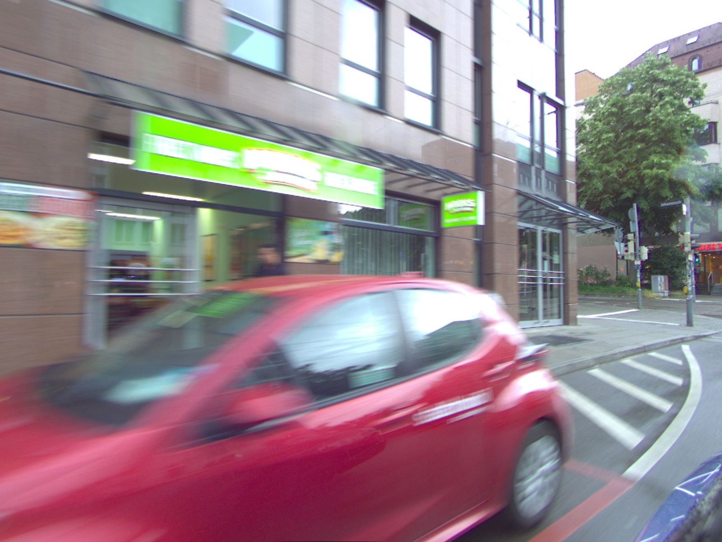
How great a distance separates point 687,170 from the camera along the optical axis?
87.8 feet

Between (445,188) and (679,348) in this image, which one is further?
(679,348)

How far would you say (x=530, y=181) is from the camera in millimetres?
11426

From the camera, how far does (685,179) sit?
2726 centimetres

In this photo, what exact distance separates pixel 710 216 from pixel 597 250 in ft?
29.1

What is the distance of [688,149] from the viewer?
31734mm

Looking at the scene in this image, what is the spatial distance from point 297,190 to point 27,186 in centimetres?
298

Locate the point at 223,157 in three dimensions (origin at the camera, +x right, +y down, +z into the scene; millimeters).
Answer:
(-1621, -1286, 5150)

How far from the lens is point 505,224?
10.4m

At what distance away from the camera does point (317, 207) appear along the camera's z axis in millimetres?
6850

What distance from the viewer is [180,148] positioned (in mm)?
4829

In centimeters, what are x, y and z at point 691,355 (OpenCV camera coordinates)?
(619, 152, 890)

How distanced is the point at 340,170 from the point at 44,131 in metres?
3.57

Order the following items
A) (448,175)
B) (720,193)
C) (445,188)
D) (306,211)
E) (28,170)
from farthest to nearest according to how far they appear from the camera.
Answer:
(720,193) > (445,188) > (448,175) > (306,211) > (28,170)

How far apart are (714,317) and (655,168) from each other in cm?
1370

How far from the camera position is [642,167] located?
31.8m

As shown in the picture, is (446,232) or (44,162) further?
(446,232)

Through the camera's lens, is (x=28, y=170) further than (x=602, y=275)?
No

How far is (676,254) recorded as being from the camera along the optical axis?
106 feet

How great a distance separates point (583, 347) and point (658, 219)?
101 ft

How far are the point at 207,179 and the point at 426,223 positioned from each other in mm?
5252

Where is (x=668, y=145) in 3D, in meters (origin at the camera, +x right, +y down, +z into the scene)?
(19.56, -7.74, 30.03)

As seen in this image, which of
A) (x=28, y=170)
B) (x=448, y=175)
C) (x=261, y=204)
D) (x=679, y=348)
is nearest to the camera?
(x=28, y=170)
